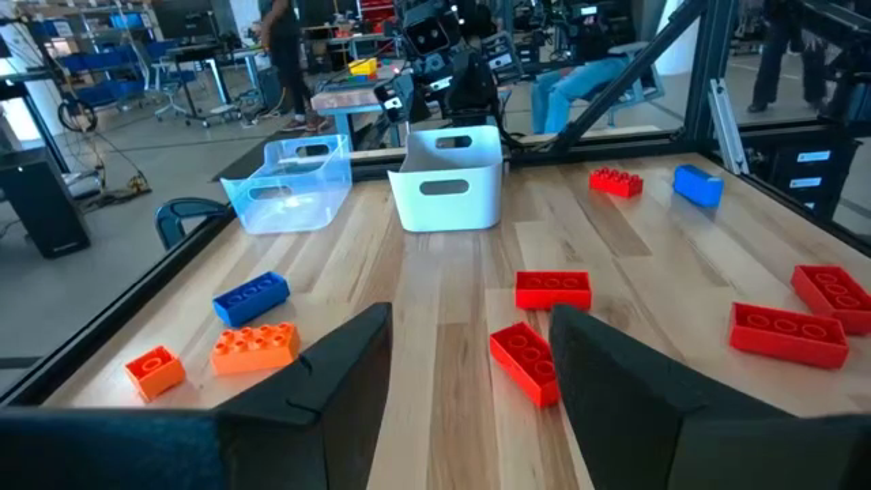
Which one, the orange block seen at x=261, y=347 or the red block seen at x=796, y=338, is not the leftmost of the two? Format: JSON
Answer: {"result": "the red block"}
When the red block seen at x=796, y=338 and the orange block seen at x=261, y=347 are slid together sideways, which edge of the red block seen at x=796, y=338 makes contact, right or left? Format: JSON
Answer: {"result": "left"}
